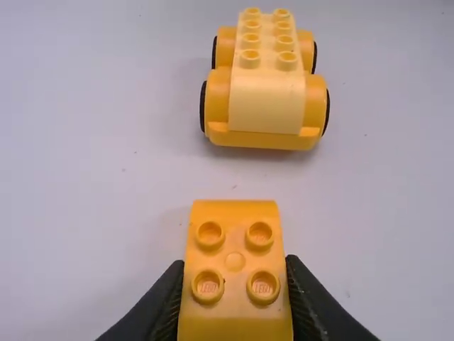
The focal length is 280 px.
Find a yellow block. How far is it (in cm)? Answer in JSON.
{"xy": [235, 290], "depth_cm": 8.2}
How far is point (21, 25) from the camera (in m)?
0.226
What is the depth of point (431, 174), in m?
0.137
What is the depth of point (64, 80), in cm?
17.9
